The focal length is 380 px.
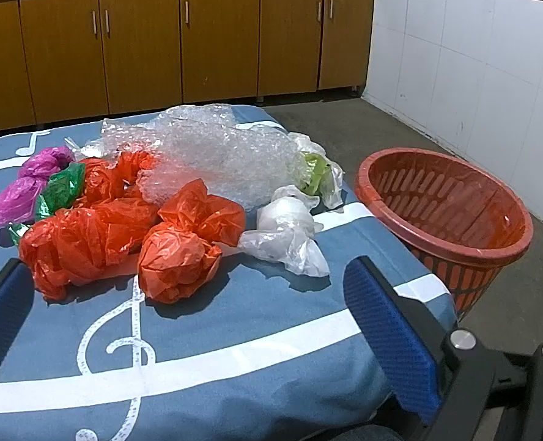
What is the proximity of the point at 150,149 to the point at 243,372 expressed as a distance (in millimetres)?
273

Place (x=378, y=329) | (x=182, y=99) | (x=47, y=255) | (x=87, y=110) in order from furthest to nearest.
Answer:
(x=182, y=99) → (x=87, y=110) → (x=47, y=255) → (x=378, y=329)

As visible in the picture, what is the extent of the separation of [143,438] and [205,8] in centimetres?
178.8

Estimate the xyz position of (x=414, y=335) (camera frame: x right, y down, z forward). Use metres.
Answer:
(0.036, 0.029, 0.085)

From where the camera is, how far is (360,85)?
2.253 meters

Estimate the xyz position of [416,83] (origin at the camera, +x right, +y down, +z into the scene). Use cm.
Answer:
(82.2, -69.5, 184.6)

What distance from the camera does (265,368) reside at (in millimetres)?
276

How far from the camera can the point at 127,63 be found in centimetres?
156.3

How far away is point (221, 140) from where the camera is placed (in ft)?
1.140

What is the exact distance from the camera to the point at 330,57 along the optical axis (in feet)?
6.611

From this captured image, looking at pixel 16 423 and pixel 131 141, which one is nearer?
pixel 16 423

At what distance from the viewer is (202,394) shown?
253 millimetres

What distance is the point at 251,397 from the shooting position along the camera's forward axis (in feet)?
0.843

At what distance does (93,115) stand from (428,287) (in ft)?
5.730

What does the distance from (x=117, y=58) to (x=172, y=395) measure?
66.15 inches

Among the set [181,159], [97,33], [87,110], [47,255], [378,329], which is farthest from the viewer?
[87,110]

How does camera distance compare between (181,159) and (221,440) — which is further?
(181,159)

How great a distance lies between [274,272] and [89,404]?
0.205m

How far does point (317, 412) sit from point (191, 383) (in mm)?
99

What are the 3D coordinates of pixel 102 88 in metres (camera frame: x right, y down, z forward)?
(-0.798, -0.626, 1.579)

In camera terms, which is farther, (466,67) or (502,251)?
(466,67)

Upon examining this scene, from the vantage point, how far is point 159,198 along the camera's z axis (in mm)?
354

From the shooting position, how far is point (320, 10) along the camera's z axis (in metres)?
1.810
